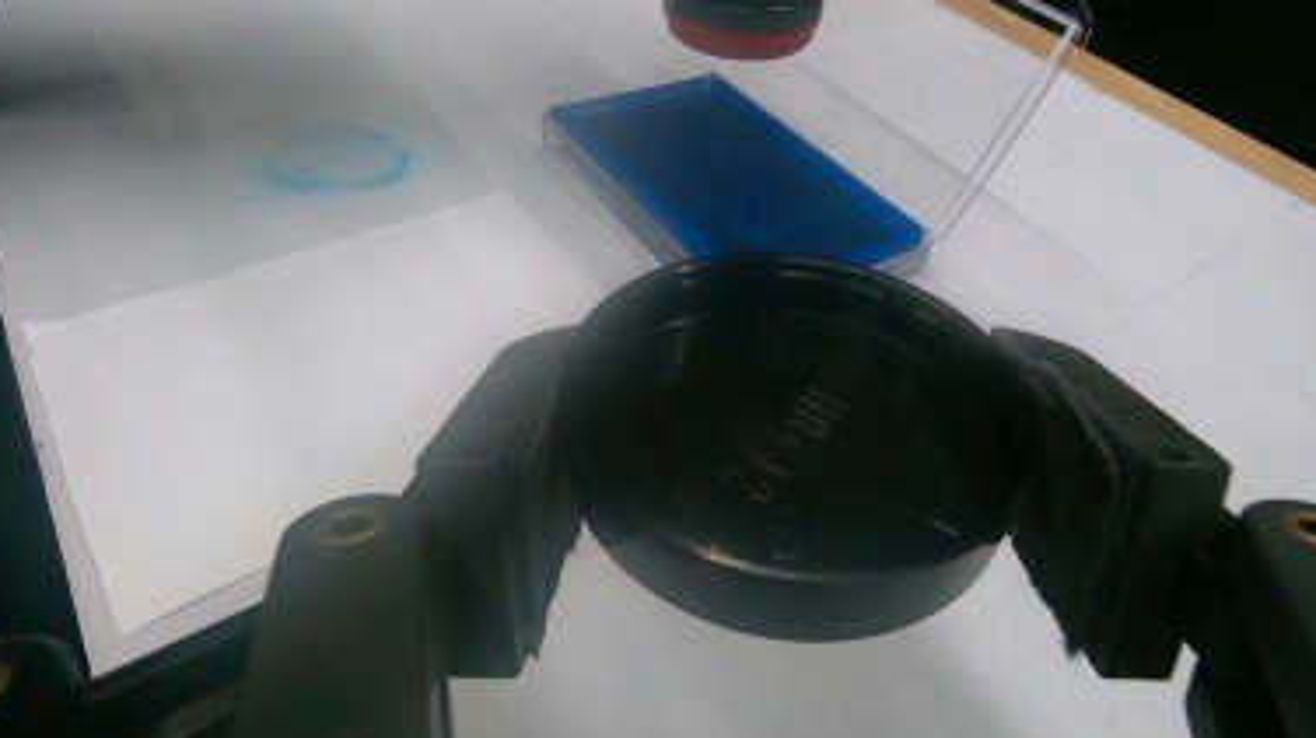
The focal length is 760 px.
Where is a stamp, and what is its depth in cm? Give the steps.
Pixel: (743, 1)
Endpoints: (663, 1), (824, 1)
Span in the image = 824 − 663 = 161 px
Real span ≈ 4.9 cm
Distance from the camera = focal length × real span ÷ span in the image = 760 × 4.9 ÷ 161 = 23.1 cm
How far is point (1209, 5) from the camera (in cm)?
153.3
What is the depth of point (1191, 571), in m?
0.070
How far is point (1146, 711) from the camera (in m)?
0.180
